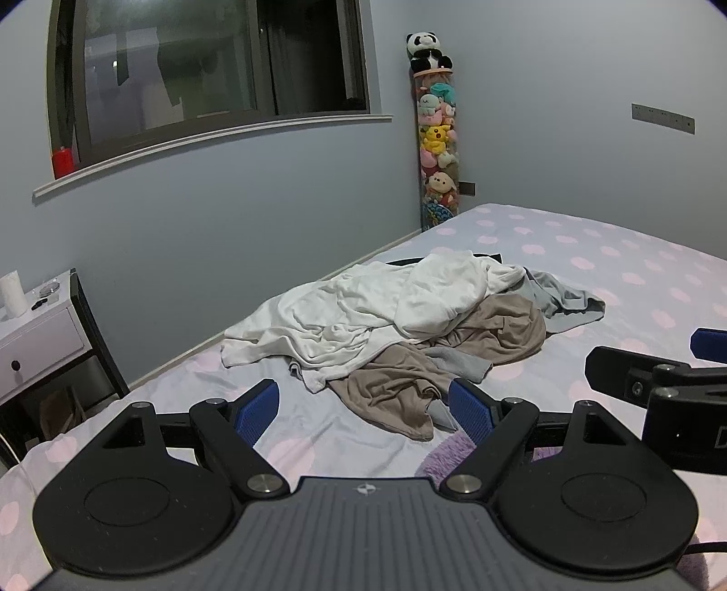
I need to know which is nearer the camera, point (304, 44) or point (146, 334).
(A) point (304, 44) (B) point (146, 334)
Answer:
B
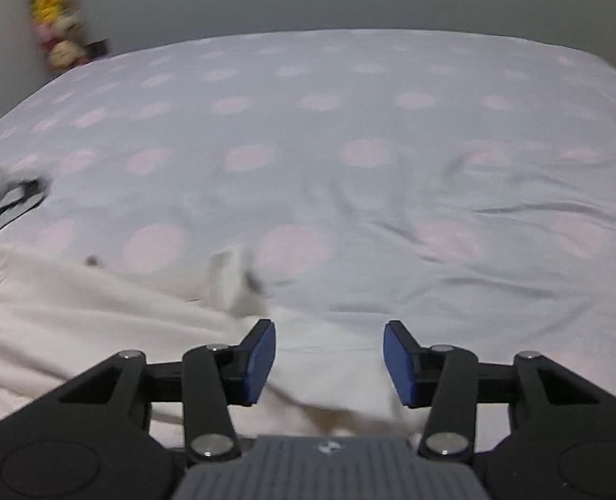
I need to know which is nearer the camera, point (176, 343) or point (61, 31).
(A) point (176, 343) (B) point (61, 31)
Answer:
A
